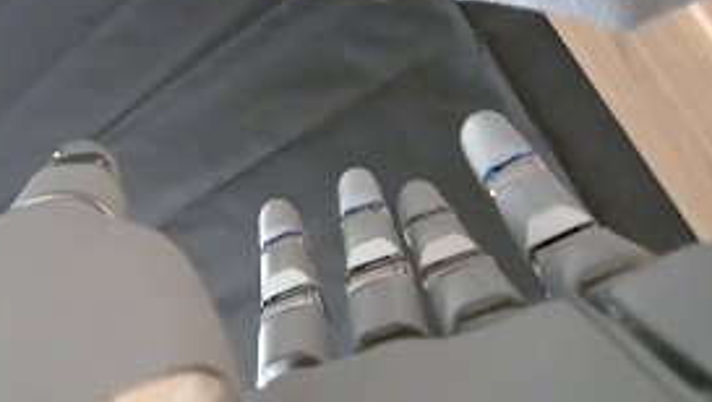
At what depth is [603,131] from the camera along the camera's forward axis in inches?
20.12

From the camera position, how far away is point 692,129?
0.418 m

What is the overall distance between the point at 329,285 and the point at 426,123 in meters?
0.150

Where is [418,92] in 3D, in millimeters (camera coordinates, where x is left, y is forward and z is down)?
(-46, 514, -84)

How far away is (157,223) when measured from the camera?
51.8 centimetres

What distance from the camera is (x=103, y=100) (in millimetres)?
520

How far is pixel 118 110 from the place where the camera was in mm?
520

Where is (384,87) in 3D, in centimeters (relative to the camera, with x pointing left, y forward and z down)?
(-1.9, 51.5, -8.9)

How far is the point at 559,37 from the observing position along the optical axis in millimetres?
513

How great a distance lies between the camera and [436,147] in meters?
0.514

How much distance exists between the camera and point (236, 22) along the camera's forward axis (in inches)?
20.38

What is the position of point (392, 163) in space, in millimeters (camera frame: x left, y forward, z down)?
(-26, 514, -29)

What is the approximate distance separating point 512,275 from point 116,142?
0.366 metres

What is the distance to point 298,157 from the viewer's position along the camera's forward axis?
1.691 feet
